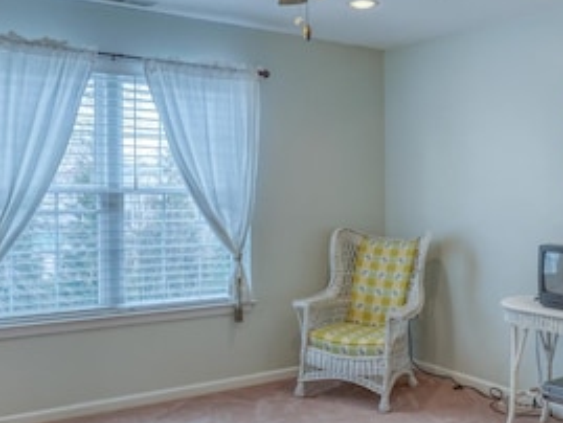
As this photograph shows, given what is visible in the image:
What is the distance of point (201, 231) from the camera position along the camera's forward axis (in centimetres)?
463

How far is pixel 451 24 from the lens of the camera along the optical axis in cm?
443

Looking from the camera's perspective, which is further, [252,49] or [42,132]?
[252,49]

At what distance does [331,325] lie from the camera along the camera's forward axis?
476 centimetres

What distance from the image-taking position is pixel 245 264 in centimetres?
477

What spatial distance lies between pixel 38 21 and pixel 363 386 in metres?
2.98

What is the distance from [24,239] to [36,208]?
8.8 inches

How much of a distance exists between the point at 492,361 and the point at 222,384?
1790 millimetres

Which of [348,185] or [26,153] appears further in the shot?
[348,185]

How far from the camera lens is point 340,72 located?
5.11 metres

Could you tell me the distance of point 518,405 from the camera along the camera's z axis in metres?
4.23

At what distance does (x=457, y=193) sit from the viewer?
4751 mm

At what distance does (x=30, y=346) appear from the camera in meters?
4.06

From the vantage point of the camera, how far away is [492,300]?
4.53 metres

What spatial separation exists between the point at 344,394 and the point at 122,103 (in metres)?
2.34

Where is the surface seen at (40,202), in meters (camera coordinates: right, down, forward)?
(-1.35, -0.06, 3.97)

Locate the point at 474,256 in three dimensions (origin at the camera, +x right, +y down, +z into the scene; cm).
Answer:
(131, 30, 464)

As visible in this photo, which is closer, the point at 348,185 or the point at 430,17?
the point at 430,17

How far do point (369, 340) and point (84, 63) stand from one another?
2392 mm

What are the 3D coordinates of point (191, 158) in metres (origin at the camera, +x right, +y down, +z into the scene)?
(-0.57, -0.35, 4.44)

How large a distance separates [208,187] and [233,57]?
91 centimetres
